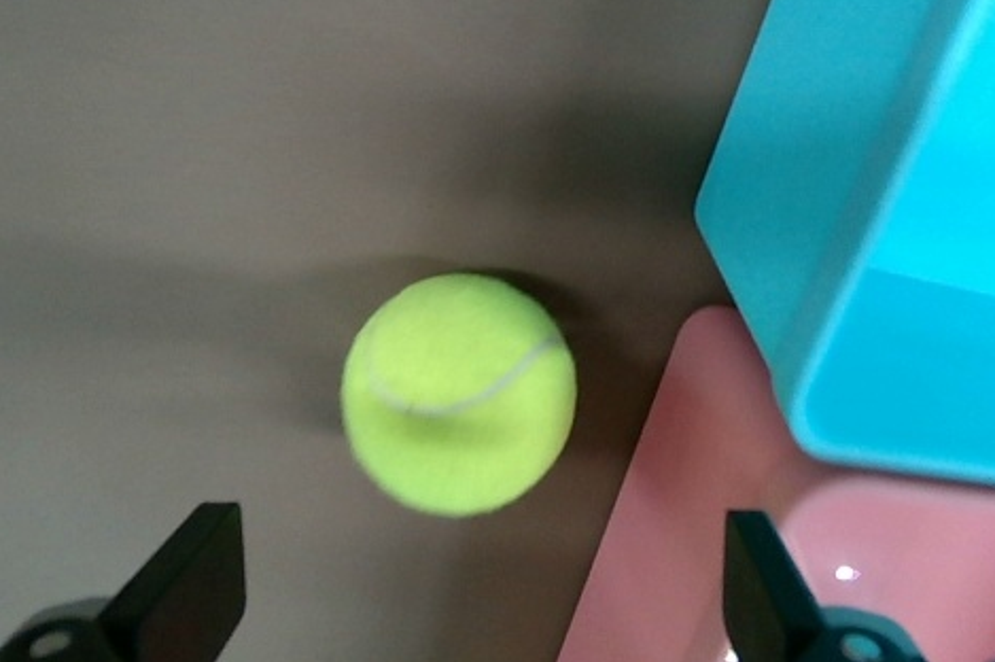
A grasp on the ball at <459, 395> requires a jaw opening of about 65 millimeters.
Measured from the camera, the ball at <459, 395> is 214 millimeters away.
